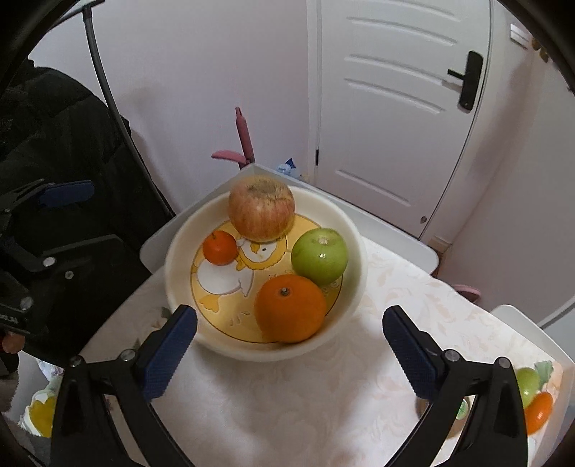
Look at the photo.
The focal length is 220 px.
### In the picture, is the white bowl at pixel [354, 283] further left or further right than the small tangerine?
Right.

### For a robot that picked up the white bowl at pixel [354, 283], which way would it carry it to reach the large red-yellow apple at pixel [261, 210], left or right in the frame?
Left.

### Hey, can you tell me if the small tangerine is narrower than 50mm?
Yes.

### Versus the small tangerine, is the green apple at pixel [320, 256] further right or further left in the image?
Right.

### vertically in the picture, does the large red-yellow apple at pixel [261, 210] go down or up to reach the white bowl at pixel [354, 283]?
Down.

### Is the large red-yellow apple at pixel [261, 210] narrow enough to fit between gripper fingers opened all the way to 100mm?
Yes.

